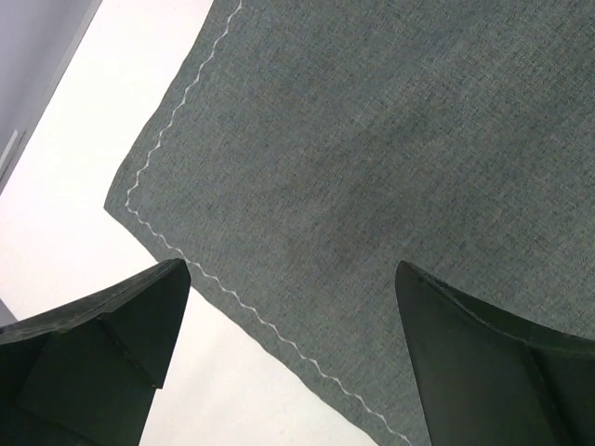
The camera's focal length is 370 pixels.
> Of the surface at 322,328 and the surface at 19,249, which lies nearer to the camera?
surface at 322,328
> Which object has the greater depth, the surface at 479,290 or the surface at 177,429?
surface at 177,429
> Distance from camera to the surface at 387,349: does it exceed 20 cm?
Yes.
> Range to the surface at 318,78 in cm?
27.5
